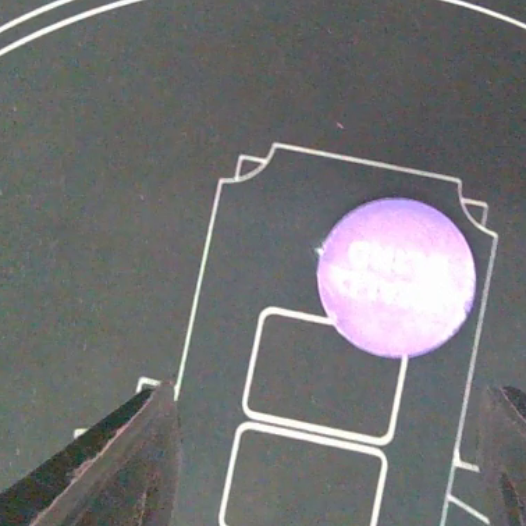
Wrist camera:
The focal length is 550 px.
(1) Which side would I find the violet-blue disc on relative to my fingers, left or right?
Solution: From what I can see, right.
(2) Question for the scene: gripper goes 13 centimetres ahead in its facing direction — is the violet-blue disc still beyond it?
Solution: No
